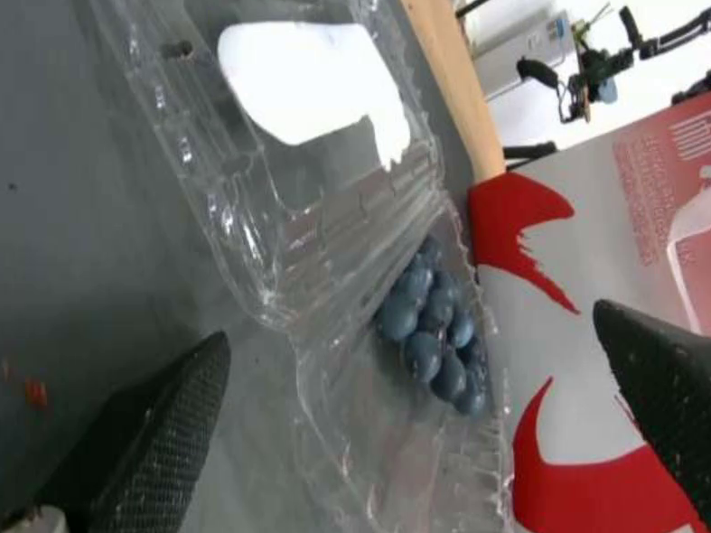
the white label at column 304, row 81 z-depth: 21.8 centimetres
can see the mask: no
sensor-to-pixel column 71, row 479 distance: 7.5 centimetres
